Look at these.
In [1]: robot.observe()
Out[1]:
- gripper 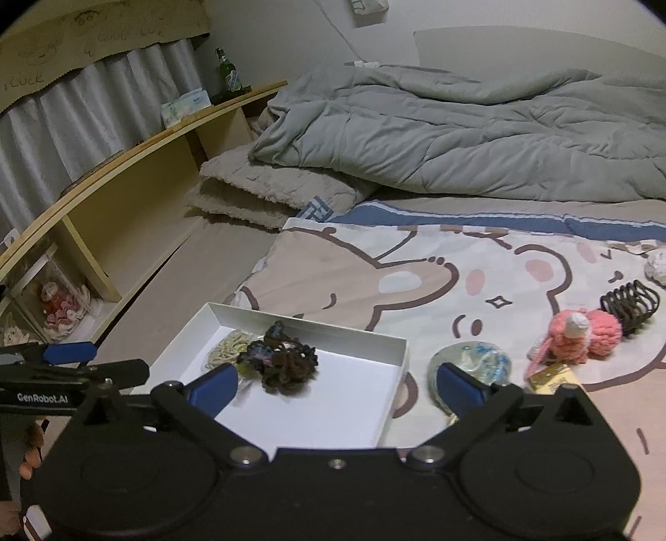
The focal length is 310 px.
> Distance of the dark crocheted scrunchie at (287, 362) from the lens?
13.2 inches
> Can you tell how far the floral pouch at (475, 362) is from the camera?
11.8 inches
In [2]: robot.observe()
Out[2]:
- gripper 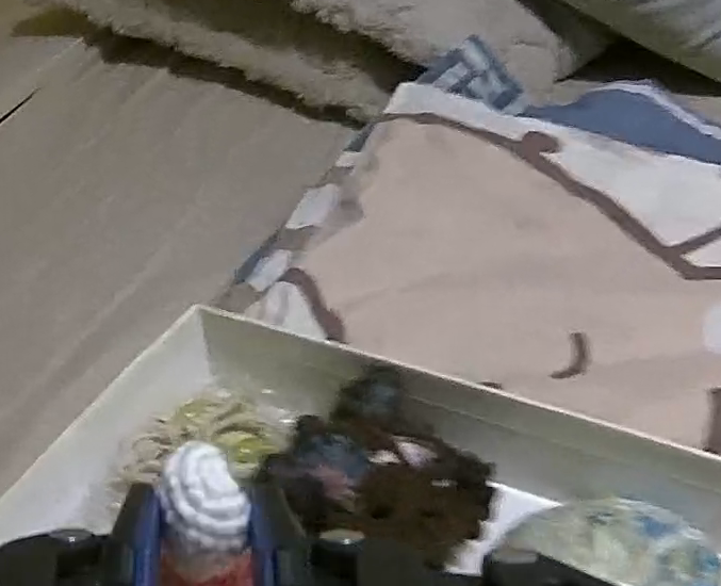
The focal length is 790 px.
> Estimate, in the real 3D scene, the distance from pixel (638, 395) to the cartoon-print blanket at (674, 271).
4.0 inches
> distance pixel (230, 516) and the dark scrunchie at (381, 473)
6.1 inches
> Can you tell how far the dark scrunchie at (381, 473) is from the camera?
10.7 inches
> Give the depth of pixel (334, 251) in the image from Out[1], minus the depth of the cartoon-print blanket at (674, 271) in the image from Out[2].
4.4 inches
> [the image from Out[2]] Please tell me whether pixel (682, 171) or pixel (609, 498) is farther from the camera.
Pixel (682, 171)
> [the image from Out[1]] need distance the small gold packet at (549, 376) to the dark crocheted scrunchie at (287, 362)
11.2 inches
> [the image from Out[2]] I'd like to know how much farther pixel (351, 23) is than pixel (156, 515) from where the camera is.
18.6 inches
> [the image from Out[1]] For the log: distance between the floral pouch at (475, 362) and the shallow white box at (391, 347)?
3.8 inches
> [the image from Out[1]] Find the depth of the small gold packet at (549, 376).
10.2 inches
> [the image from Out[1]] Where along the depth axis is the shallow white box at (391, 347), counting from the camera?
13.6 inches
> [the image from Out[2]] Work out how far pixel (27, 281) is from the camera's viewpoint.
19.1 inches
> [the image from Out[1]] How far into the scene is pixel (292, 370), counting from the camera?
13.2 inches
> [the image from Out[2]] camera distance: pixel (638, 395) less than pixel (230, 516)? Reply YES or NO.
NO
